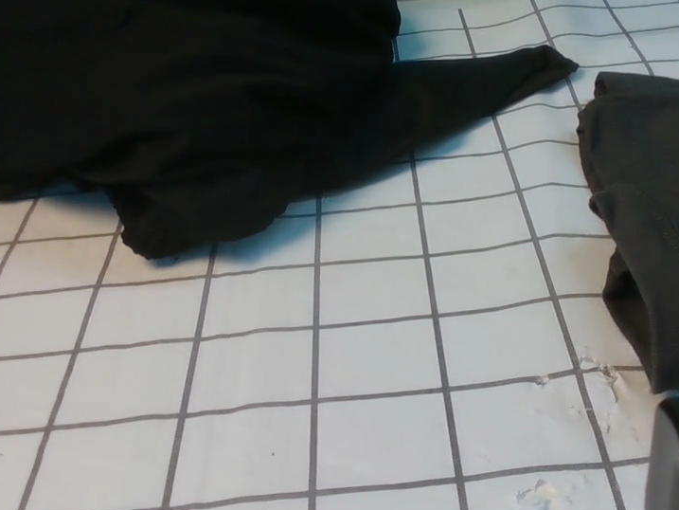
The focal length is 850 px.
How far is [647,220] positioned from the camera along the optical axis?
0.319 m

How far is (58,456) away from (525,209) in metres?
0.219

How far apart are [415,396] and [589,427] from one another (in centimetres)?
6.1

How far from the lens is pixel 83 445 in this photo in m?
0.306

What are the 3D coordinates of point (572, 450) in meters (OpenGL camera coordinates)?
(0.076, -0.064, -0.277)

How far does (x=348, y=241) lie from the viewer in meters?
0.384

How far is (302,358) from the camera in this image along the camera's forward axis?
12.89 inches

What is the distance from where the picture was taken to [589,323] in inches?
12.69

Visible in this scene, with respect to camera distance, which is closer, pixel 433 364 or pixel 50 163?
pixel 433 364

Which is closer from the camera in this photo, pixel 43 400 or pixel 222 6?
pixel 43 400

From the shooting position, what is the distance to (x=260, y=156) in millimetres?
373

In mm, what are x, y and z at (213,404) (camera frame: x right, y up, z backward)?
(-45, -54, -314)

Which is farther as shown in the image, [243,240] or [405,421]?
[243,240]

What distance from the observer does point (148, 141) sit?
1.187 feet

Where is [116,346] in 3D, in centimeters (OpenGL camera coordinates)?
(-8.7, -3.6, -34.5)

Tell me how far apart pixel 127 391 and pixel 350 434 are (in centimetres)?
8.8

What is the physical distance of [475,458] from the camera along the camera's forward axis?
28.0cm

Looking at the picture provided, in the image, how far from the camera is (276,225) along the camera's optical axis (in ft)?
1.311

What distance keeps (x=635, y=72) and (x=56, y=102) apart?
1.020 ft

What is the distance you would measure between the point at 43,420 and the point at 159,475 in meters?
0.055

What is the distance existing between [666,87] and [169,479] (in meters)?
0.320
